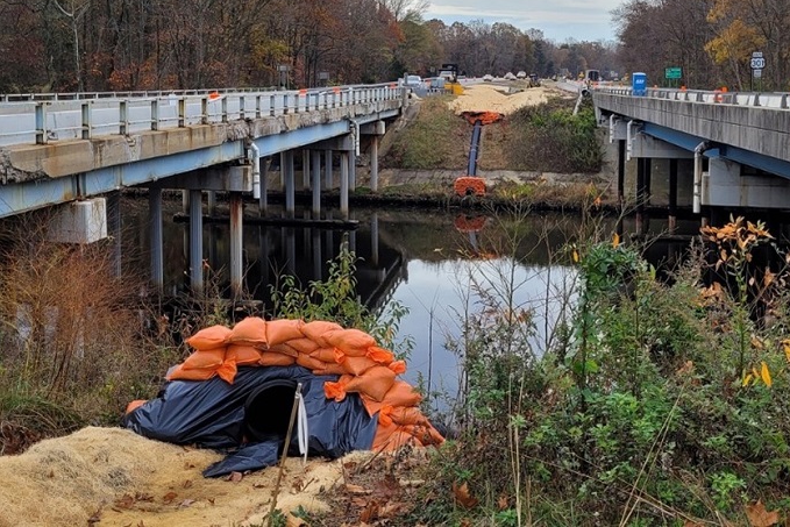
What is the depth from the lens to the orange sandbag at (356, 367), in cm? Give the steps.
Edges: (340, 364), (375, 364)
Physical span across the view ~ 35.6 cm
Span in pixels = 375 - 340 = 35 px
Focal length ~ 880 px
Depth = focal length * physical span / span in pixels = 880 * 35.6 / 35 = 895.1 cm
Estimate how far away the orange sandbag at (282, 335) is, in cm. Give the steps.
Edges: (266, 334), (304, 334)
Physical span across the view ~ 37.3 cm
Span in pixels = 304 - 266 = 38 px
Depth = focal length * physical span / span in pixels = 880 * 37.3 / 38 = 863.8 cm
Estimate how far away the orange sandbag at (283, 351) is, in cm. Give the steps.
Edges: (270, 347), (298, 355)
Physical span across the view ~ 29.6 cm
Span in pixels = sqrt((298 - 270)**2 + (355 - 347)**2) = 29 px
Depth = focal length * physical span / span in pixels = 880 * 29.6 / 29 = 898.2 cm
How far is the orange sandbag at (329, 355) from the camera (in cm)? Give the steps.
Edges: (310, 354), (345, 358)
Physical span across the view ~ 35.4 cm
Span in pixels = sqrt((345 - 310)**2 + (358 - 354)**2) = 35 px
Depth = focal length * physical span / span in pixels = 880 * 35.4 / 35 = 890.1 cm
